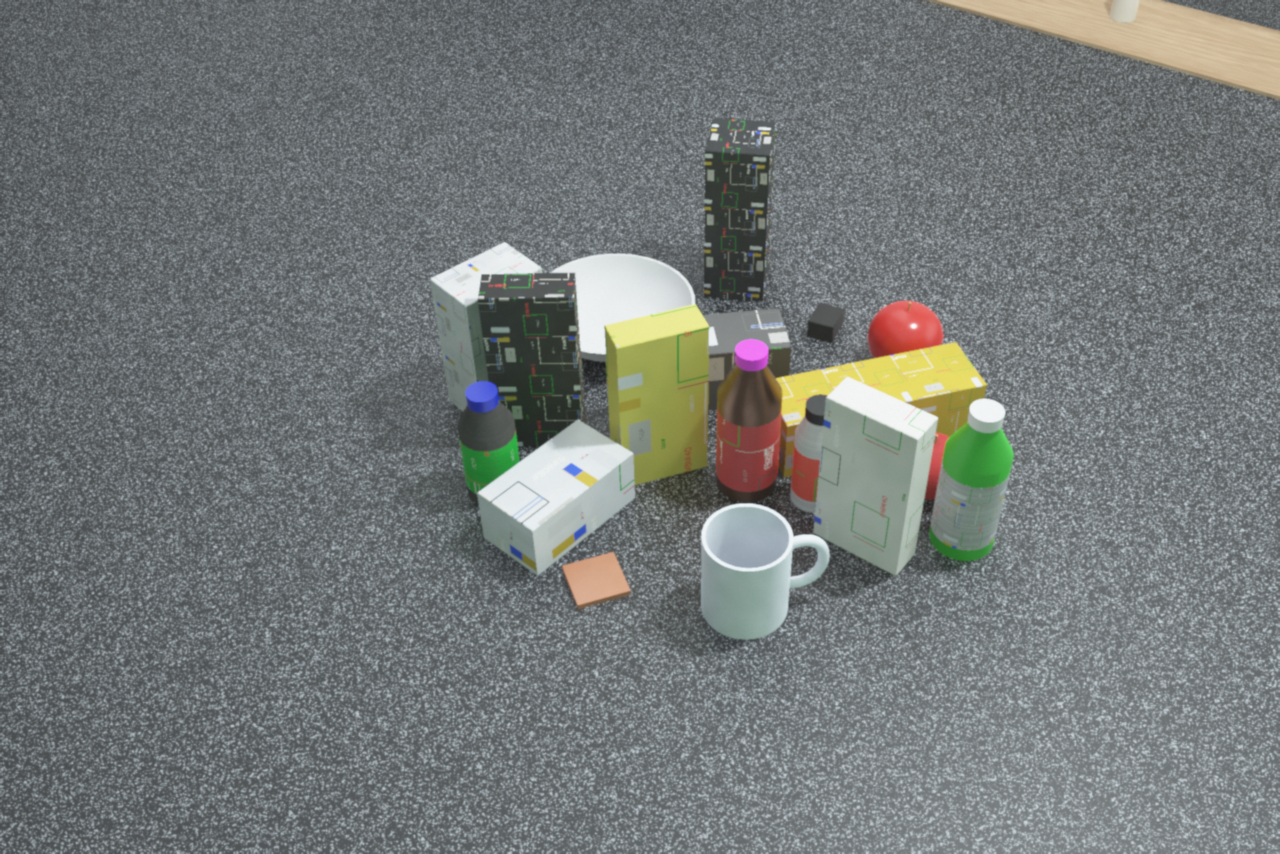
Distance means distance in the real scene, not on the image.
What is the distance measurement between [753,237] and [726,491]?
33.1 centimetres

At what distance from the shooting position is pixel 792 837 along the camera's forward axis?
1.04 m

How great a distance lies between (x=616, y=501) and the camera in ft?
4.23

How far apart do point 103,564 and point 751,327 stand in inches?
26.93

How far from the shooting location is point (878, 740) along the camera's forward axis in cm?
109.9

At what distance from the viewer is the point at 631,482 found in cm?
129.4

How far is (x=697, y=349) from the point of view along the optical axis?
1235 mm

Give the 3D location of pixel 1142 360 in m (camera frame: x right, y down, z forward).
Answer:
(0.551, -0.073, 1.450)

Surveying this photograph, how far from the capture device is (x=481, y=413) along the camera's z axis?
1243 mm

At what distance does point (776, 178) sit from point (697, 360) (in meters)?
0.58

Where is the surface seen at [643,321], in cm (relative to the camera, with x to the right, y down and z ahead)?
(0.3, -9.8, 122.9)

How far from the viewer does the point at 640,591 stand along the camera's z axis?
122.5 centimetres

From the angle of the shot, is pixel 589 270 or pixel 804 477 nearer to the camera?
pixel 804 477

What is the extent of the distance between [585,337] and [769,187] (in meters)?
0.26

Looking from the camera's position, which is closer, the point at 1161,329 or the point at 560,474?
the point at 560,474

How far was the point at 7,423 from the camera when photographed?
1420mm

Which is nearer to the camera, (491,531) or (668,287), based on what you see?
(491,531)

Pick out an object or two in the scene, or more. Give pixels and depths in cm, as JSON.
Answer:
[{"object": "bottle", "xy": [486, 438], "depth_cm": 124.8}]
